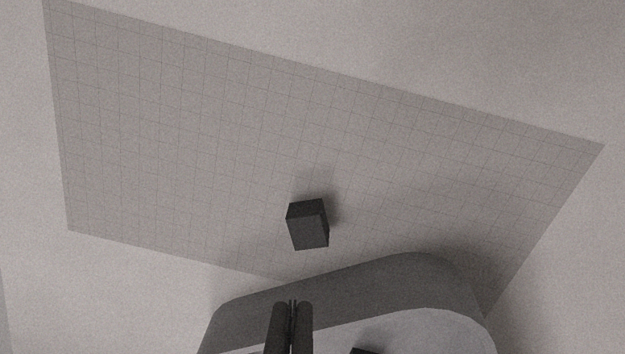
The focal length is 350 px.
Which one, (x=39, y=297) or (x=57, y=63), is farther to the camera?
(x=39, y=297)

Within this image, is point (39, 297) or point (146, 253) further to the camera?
point (39, 297)

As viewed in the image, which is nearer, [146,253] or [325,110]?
[325,110]

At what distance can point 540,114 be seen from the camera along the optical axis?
0.836ft

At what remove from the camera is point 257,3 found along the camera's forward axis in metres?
0.24

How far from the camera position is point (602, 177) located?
0.894 feet

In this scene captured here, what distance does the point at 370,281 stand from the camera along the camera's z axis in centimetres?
30.4

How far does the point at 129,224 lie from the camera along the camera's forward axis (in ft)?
1.09

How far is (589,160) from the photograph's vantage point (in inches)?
10.51

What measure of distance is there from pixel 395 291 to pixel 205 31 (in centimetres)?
24.3

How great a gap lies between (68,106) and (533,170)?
36.9 cm

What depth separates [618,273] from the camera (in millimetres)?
312

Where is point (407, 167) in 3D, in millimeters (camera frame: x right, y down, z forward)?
(76, -8, 282)

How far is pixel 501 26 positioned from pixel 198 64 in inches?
8.22

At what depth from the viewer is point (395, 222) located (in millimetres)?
307

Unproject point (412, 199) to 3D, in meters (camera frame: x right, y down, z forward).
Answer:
(0.084, 0.019, 0.295)

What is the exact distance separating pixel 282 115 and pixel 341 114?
0.04 m
